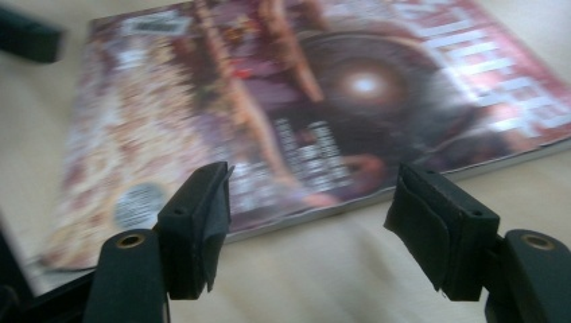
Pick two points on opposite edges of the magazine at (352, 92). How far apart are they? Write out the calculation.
Real size ~ 26.8 cm
Endpoints: (69, 147), (535, 57)
Size in pixels = sqrt((535 - 69)**2 + (147 - 57)**2) = 475 px
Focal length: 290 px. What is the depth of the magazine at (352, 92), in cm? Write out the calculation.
Depth = focal length * real size / size in pixels = 290 * 26.8 / 475 = 16.4 cm
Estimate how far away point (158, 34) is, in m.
0.198
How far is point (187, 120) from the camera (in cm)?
15.5
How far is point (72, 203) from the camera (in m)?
0.135
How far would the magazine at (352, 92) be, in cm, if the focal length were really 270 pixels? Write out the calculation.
Depth = focal length * real size / size in pixels = 270 * 26.8 / 475 = 15.2 cm
